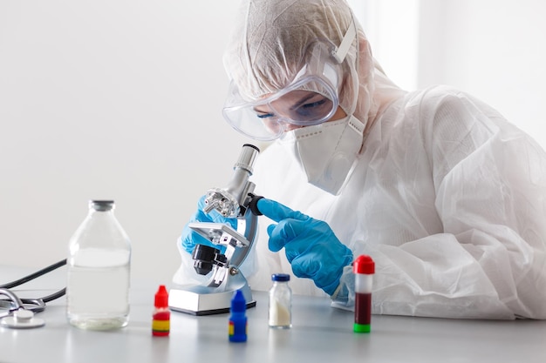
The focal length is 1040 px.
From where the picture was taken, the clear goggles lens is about 4 feet away.
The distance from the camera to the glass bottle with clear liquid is 4 feet.
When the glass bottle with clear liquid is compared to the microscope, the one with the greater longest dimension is the microscope.
